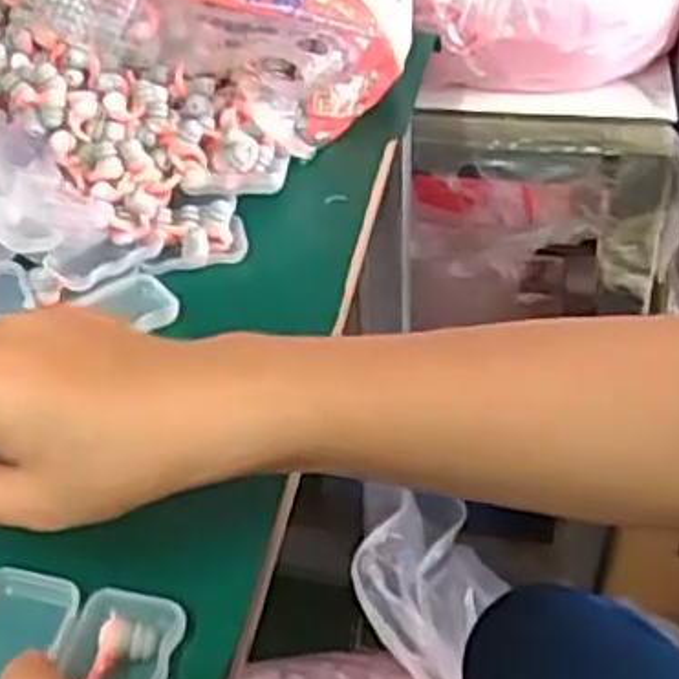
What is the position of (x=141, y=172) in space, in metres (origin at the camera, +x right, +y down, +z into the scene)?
(-0.103, -0.087, 0.524)

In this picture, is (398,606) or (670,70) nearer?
(670,70)

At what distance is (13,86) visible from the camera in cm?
52.5

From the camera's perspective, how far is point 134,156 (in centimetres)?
52.2

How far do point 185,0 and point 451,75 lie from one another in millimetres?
268

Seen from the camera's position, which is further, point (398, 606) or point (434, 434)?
point (398, 606)

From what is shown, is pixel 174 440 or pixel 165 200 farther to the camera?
pixel 165 200

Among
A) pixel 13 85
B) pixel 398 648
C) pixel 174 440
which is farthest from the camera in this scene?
pixel 398 648

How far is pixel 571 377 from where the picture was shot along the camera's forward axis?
34.7 centimetres

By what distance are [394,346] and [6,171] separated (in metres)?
0.247

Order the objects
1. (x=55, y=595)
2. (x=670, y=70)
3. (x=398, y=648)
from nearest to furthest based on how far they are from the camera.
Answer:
(x=55, y=595), (x=670, y=70), (x=398, y=648)

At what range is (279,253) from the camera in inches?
20.88

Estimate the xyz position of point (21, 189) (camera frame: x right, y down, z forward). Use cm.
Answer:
(-15.7, -7.4, 49.2)

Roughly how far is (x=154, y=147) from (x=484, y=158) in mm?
340

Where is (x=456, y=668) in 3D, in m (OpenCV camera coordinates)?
(0.099, 0.282, 0.939)

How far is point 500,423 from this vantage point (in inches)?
13.62

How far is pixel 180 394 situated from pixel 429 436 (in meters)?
0.082

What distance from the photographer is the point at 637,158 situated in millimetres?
766

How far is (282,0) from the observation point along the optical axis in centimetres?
55.5

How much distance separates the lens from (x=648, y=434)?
0.349 m

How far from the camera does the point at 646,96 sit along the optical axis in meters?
0.771

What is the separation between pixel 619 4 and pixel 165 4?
0.346 m
